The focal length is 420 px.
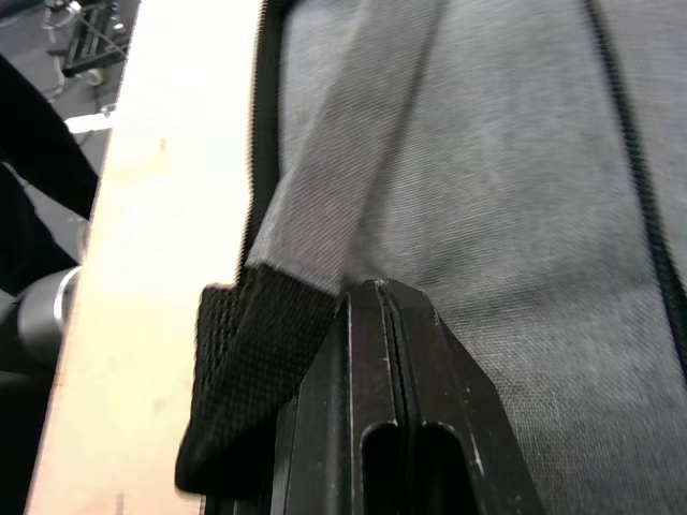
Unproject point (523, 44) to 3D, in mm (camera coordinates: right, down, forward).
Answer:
(45, -52, 104)

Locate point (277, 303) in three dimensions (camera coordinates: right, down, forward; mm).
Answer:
(-12, 9, 79)

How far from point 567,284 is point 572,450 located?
0.099 ft

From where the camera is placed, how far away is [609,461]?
7.2 cm

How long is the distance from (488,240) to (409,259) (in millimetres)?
18

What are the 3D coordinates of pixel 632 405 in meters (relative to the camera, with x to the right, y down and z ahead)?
(0.051, 0.027, 0.074)

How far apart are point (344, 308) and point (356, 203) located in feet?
0.101

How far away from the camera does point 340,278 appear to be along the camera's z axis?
0.291 ft

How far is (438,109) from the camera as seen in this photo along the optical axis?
10.4cm

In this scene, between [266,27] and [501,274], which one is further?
[266,27]

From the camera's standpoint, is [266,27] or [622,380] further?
[266,27]

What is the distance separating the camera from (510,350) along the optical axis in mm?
83

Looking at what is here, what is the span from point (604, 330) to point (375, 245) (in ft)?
0.160

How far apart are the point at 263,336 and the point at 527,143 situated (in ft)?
0.233

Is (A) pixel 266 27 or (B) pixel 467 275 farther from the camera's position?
(A) pixel 266 27

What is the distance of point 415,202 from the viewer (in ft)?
0.324

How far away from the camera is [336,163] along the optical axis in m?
0.096

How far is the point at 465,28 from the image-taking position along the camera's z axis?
0.109m

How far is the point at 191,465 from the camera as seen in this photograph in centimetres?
6.9

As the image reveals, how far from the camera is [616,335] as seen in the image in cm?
7.8

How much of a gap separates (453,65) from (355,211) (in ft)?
0.154
